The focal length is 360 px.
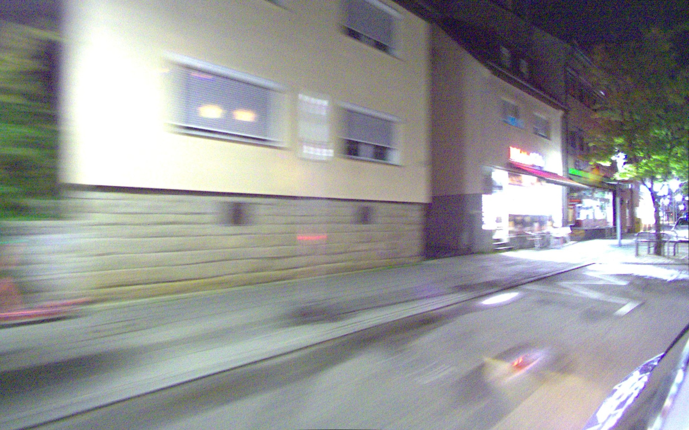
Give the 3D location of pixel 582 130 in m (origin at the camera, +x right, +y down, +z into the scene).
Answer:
(14.58, -4.68, 21.43)

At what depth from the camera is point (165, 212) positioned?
6.15 meters

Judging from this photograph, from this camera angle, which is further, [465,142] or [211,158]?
[465,142]

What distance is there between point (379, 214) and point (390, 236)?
0.74m

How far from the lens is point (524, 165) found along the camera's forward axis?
14.6 m

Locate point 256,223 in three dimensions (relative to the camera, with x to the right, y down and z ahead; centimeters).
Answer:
(-169, 25, 724)

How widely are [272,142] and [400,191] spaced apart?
13.3ft

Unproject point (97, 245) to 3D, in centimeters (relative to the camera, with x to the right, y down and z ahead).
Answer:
(-374, 51, 550)

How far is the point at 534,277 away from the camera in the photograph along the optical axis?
26.8 ft

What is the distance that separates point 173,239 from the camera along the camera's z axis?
6.20 m

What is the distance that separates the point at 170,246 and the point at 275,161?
2608 millimetres

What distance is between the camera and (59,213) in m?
5.46

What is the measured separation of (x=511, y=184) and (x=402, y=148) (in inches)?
403

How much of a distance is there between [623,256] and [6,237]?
52.6 feet

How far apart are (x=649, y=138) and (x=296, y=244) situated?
13.2m

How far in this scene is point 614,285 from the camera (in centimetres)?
742

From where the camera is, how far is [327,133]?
27.6 ft

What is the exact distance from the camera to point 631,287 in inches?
285

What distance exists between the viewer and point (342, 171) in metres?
8.68

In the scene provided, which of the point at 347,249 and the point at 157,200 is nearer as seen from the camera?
the point at 157,200

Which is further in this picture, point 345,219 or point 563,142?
point 563,142

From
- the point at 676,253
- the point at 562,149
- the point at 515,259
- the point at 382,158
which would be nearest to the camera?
the point at 382,158

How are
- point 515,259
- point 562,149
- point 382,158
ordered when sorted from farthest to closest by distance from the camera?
point 562,149
point 515,259
point 382,158
